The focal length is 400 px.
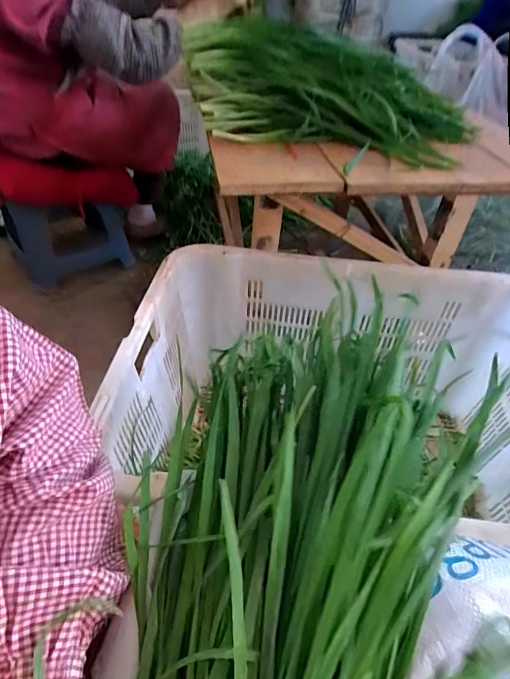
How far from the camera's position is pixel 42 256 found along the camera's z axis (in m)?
1.236

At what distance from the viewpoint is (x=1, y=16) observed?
69.9 cm

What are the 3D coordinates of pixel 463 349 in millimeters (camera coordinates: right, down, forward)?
(390, 19, 753)

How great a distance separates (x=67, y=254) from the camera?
1.231 m

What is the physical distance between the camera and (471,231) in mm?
1115

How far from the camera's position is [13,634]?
0.676 ft

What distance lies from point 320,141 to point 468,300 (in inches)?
14.86

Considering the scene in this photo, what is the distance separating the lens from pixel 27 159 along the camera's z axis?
1011 mm

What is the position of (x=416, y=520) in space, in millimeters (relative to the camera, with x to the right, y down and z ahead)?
(105, 118, 261)

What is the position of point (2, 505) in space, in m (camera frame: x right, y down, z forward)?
(-0.144, 0.095, 0.230)

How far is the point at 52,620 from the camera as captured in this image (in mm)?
215

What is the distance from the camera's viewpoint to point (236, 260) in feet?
2.360

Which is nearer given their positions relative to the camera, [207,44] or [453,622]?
[453,622]

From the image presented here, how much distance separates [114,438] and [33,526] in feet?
0.874

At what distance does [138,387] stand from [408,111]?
0.638 meters

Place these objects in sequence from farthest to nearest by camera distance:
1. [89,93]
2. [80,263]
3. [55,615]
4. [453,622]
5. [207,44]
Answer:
[80,263] → [89,93] → [207,44] → [453,622] → [55,615]

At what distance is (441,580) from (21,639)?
0.846 feet

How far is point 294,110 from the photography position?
0.718 m

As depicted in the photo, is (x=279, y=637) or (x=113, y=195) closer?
(x=279, y=637)

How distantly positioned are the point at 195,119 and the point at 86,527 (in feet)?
4.759

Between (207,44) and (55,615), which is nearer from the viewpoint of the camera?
(55,615)

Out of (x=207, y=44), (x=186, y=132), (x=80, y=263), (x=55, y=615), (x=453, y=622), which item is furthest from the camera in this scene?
(x=186, y=132)

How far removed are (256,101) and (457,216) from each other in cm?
45.1
